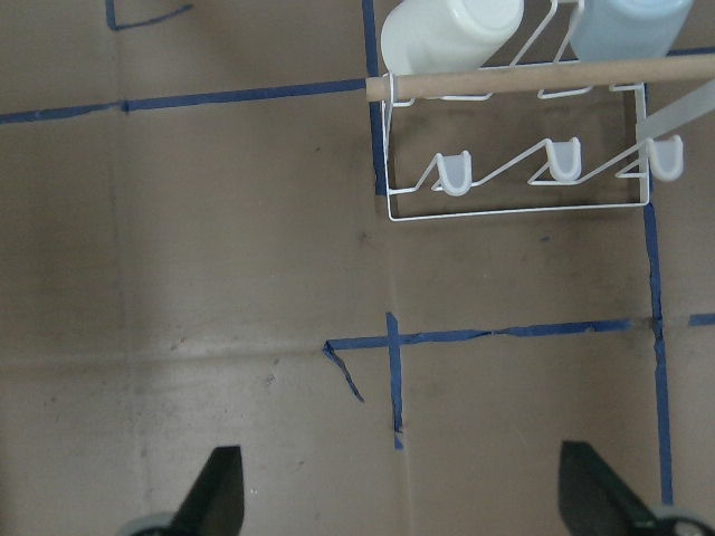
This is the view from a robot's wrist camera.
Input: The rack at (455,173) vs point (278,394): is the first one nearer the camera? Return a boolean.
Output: true
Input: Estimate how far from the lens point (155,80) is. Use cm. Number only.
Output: 48.7
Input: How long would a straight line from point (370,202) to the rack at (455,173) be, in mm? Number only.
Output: 172
